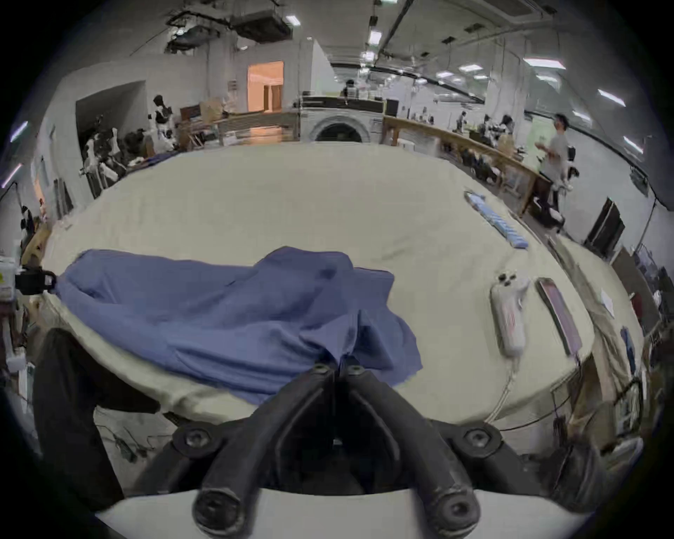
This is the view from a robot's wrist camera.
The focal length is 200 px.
| farther object (the spot at pixel (348, 105) | the spot at pixel (383, 205)) | The spot at pixel (348, 105). |
| deeper object, the spot at pixel (291, 210) vs the spot at pixel (489, 390) | The spot at pixel (291, 210). |
| the spot at pixel (267, 184) or the spot at pixel (417, 391) in front | The spot at pixel (417, 391). |
| measured distance the spot at pixel (383, 205) to the spot at pixel (291, 210) | 18.1 centimeters. |
| the spot at pixel (462, 115) camera range | 392.8 centimeters. |
